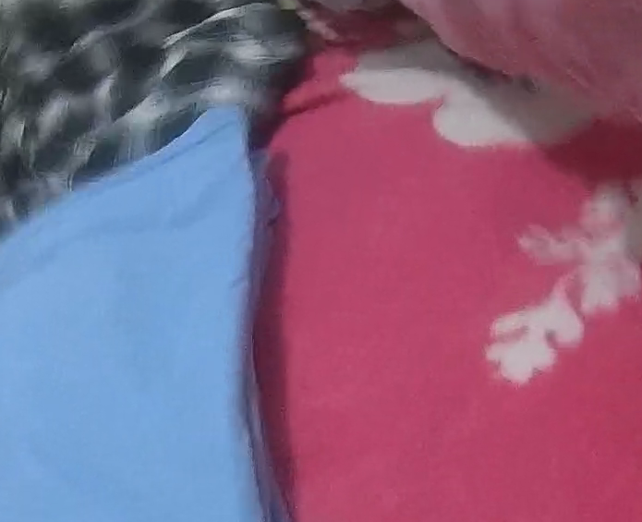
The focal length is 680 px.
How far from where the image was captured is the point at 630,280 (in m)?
0.206

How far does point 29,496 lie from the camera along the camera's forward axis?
0.851 ft

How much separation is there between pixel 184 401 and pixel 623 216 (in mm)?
172

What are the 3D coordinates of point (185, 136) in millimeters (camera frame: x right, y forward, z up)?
(-75, 382, 72)

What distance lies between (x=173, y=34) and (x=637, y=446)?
427 millimetres

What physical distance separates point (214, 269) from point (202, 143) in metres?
0.102

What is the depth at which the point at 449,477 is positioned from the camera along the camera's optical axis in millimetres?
190

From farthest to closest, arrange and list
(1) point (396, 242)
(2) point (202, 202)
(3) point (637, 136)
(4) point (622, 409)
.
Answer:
(2) point (202, 202) > (1) point (396, 242) > (3) point (637, 136) > (4) point (622, 409)

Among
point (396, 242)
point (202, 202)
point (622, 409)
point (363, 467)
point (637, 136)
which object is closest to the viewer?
point (622, 409)

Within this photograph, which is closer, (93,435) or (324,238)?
(93,435)

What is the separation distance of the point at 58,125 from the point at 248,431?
351mm

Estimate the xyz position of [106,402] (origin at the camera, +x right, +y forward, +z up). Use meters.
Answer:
(-0.088, 0.271, -0.056)

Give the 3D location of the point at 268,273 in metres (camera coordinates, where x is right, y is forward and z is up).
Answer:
(-0.023, 0.309, -0.005)

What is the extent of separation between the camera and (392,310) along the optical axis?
254mm

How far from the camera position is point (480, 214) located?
27.1 cm

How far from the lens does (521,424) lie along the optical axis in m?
0.191

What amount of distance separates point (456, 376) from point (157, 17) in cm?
37.9

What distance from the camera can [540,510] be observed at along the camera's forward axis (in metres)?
0.168

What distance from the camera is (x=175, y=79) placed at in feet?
1.421

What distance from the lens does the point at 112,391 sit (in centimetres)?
27.4

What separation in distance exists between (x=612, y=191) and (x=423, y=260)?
0.256 ft

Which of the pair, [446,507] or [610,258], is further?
[610,258]

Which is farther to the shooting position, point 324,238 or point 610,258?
point 324,238
